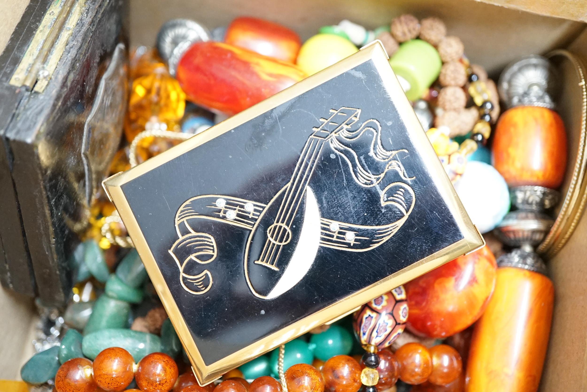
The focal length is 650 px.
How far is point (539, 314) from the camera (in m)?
0.180
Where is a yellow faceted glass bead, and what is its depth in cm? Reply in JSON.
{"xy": [154, 102], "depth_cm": 20.2}
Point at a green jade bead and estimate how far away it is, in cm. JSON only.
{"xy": [122, 341], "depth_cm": 17.7}
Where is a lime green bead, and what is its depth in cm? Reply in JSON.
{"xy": [416, 67], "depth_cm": 19.2}
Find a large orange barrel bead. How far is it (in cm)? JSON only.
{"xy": [232, 76], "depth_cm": 18.9}
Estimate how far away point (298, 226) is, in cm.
16.6
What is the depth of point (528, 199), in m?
0.189
